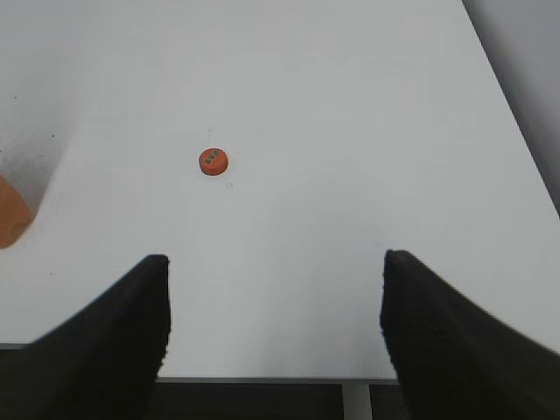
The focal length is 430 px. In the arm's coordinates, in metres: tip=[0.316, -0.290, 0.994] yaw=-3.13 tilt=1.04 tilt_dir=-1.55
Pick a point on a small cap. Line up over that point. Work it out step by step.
Small cap: at (213, 161)
Going straight down, the gripper lands at: (278, 412)
Gap right in the image ≈ -0.062 m
Gap up in the image ≈ 0.226 m
Image right, in the arm's axes = (cos(yaw), sin(yaw)) = (cos(-3.13), sin(-3.13)) = (-1.000, -0.012)
Image up, in the arm's axes = (-sin(yaw), cos(yaw)) = (0.012, -1.000)
Move = gap right * image right + gap up * image up = -0.062 * (-1.000, -0.012) + 0.226 * (0.012, -1.000) = (0.065, -0.225) m
Goal = tip + move = (0.316, -0.290) + (0.065, -0.225) = (0.381, -0.515) m
Length of the move = sqrt(0.065^2 + (-0.225)^2) = 0.234 m
Lined up already (within 0.02 m)? 0.234 >= 0.02, so no
